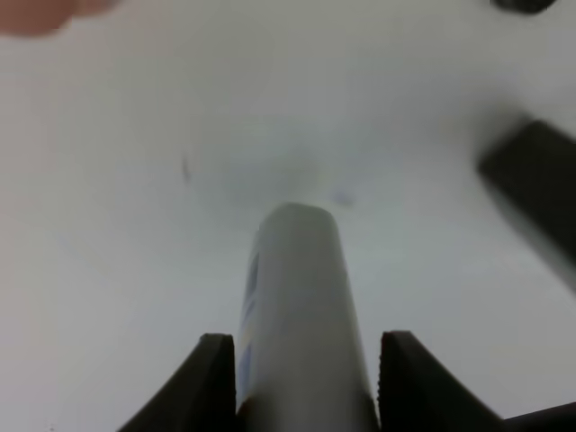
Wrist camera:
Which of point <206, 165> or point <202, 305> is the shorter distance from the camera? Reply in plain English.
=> For point <206, 165> versus point <202, 305>, closer to the camera is point <206, 165>.
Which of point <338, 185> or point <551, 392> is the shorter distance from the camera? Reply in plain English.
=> For point <338, 185> versus point <551, 392>, closer to the camera is point <338, 185>.
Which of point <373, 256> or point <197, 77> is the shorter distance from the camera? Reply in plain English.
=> For point <373, 256> versus point <197, 77>, closer to the camera is point <197, 77>.
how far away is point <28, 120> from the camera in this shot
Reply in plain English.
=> The depth of point <28, 120> is 23.9 cm.
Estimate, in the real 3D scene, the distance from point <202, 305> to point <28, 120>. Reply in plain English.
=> The straight-line distance between point <202, 305> and point <28, 120> is 12.6 cm.
